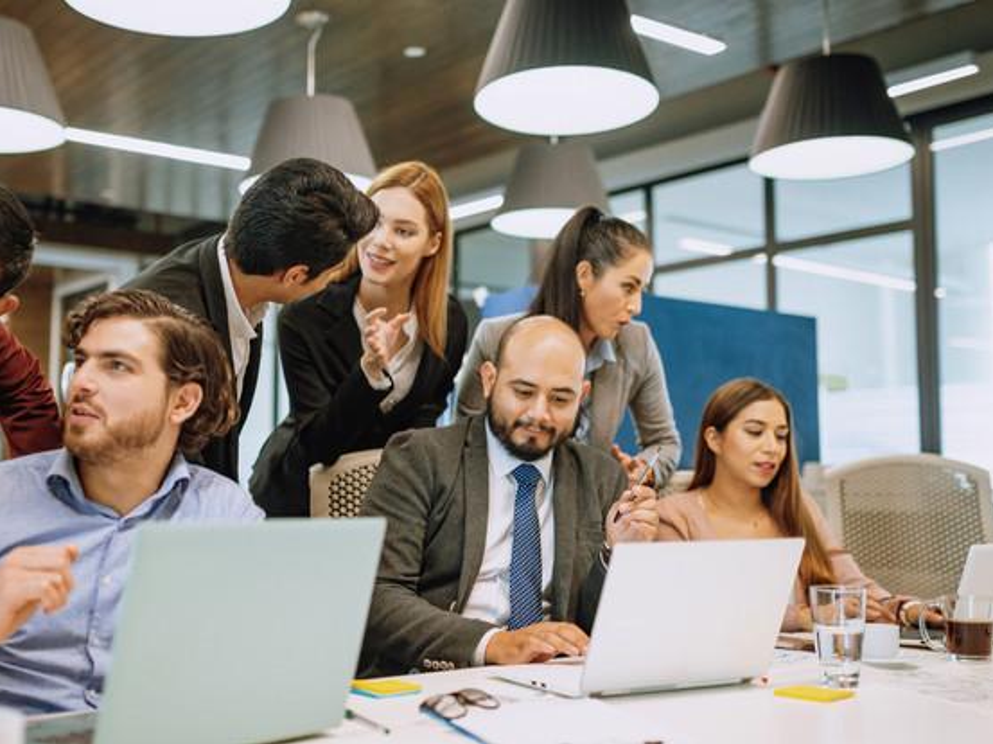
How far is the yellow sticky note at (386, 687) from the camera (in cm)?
139.1
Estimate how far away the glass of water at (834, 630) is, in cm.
157.0
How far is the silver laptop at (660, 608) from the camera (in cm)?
141.2
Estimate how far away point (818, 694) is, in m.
1.45
